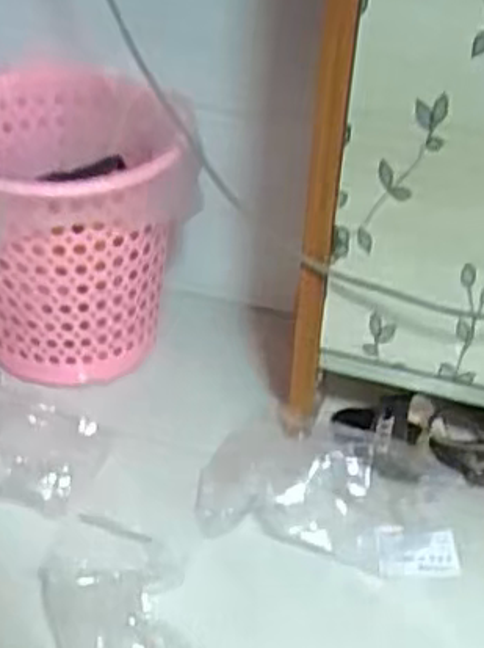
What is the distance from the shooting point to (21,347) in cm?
97.2

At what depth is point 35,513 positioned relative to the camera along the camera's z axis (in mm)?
845

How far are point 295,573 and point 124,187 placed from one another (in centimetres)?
35.6

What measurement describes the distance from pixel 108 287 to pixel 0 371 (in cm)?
15.8

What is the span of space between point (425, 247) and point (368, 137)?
10.0 centimetres

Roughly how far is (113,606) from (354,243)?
13.83 inches

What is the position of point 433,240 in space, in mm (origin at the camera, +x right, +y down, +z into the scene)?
(151, -65, 785)

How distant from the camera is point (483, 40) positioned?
69.4cm

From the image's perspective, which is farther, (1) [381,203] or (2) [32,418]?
(2) [32,418]

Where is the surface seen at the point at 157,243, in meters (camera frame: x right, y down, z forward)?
(-0.079, -0.073, 0.928)

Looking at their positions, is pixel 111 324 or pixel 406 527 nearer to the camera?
pixel 406 527

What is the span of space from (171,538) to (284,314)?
0.357m

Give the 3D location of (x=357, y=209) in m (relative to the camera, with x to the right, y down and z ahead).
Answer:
(0.092, -0.089, 0.791)

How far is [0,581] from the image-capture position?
0.803 metres

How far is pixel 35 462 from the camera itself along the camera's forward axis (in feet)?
2.933

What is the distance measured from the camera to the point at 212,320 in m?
1.118

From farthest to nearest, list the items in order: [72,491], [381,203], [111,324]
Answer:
[111,324]
[72,491]
[381,203]

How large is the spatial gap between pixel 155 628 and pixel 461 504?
0.313m

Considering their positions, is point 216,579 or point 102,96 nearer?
point 216,579

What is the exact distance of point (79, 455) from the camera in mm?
895

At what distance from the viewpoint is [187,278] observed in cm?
112.7

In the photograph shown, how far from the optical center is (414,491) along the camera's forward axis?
85.9 cm

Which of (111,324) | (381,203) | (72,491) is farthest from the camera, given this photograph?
(111,324)
